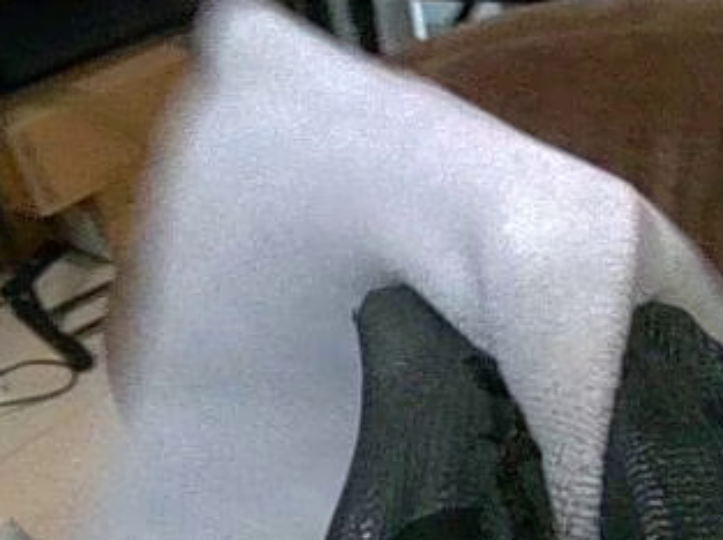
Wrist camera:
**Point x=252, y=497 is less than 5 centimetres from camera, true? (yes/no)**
No

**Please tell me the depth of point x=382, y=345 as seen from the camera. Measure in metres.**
Around 0.080 metres.

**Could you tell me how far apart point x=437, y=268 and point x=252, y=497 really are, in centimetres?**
It comes to 4.7 centimetres.

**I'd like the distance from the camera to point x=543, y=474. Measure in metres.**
The camera is 0.065 metres from point x=543, y=474.

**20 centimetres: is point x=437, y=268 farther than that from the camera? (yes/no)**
No

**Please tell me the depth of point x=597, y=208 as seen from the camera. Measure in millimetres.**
79 millimetres from the camera.

